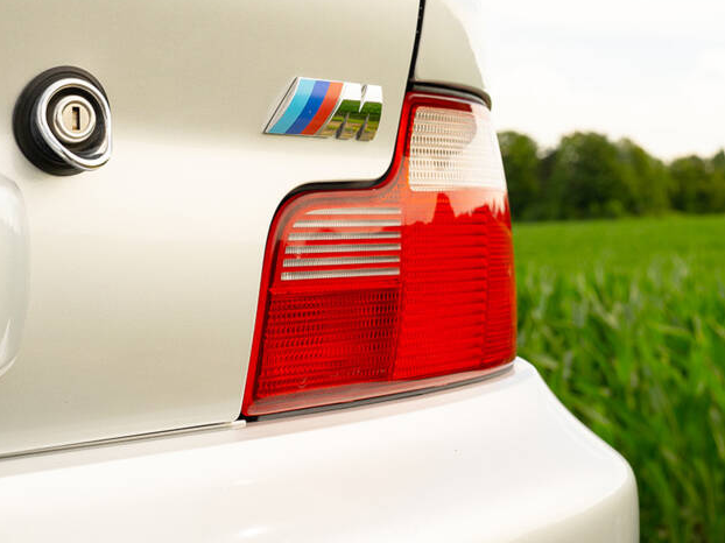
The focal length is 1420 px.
**85 millimeters wide hole, the trunk lock cylinder pass or not
Yes or no?**
Yes.

**What's the minimum gripper opening that fits around the tail light housing?**
Approximately 205 millimeters.

**Please give distance of the tail light housing at [391, 272] from the trunk lock cylinder at [64, 121].**
Approximately 209 millimeters.

**How far into the scene is the trunk lock cylinder, counting from the camera?**
Approximately 688 millimeters.

